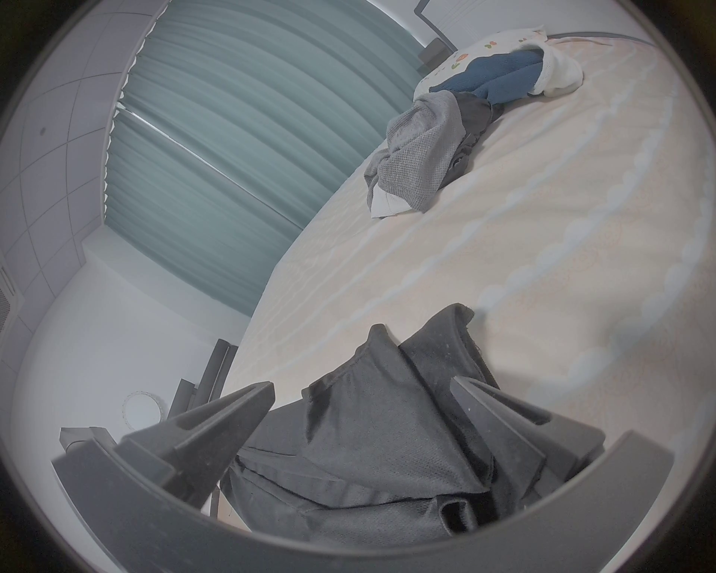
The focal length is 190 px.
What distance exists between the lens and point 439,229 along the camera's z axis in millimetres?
212

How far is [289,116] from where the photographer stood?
3.499ft

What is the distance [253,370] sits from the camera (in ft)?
1.83

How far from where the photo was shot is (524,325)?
101 mm

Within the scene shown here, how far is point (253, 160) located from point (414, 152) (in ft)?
5.26

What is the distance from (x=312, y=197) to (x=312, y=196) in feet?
0.05

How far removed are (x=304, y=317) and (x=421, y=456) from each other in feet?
1.17

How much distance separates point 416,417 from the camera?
0.12 m

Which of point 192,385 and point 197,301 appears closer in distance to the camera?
point 192,385

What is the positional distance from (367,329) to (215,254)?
2.21m

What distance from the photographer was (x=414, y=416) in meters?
0.12

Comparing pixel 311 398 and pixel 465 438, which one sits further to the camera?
pixel 311 398

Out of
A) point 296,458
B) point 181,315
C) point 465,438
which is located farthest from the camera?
point 181,315

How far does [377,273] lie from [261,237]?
178.3 cm

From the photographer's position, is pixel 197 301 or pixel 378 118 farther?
pixel 197 301

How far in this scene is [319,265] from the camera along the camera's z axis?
1.737 ft

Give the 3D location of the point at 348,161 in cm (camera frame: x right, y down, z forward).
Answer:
(-7.0, -94.4, 130.7)

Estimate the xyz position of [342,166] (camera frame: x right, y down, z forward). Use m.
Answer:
(-0.110, -0.913, 1.330)

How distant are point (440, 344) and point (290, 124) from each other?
1655 mm

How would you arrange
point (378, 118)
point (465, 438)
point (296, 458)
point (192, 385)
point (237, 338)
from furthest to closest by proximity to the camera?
point (237, 338)
point (192, 385)
point (378, 118)
point (296, 458)
point (465, 438)

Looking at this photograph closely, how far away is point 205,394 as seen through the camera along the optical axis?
153.7 cm

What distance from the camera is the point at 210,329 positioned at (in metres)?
2.01

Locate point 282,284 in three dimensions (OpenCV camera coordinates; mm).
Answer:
(-349, -9, 872)
